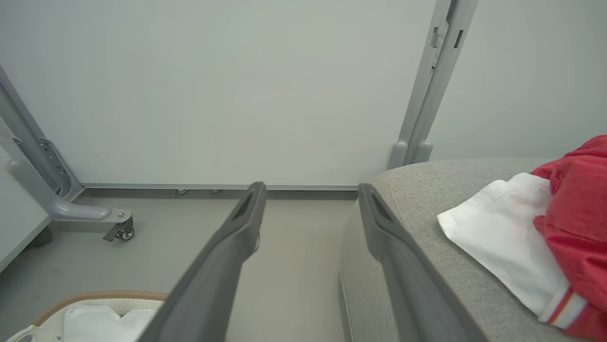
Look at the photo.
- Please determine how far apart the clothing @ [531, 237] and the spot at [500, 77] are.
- 50.0 centimetres
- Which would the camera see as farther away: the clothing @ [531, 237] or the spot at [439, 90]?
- the spot at [439, 90]
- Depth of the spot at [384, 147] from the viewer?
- 63.1 centimetres
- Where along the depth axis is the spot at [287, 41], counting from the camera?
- 47.5 centimetres
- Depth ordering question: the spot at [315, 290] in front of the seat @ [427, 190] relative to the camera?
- no
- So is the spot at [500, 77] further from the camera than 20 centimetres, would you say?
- yes
